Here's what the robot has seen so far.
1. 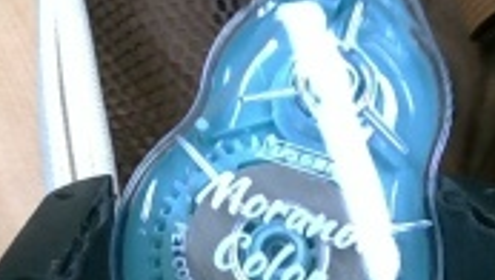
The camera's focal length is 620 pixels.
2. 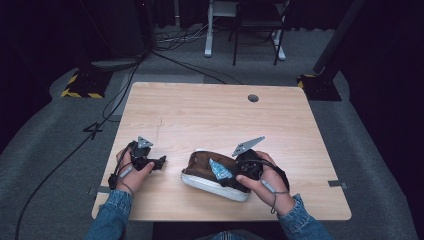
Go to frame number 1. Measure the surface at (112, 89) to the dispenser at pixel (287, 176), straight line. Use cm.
About 7.7 cm apart.
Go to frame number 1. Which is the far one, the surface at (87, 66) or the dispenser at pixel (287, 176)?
The surface at (87, 66), by depth.
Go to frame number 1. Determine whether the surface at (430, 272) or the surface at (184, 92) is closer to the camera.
The surface at (430, 272), it seems.
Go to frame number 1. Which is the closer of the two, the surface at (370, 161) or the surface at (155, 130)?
The surface at (370, 161) sits closer.
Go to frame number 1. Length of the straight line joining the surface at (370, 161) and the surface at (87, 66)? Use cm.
Straight line: 6.4 cm.
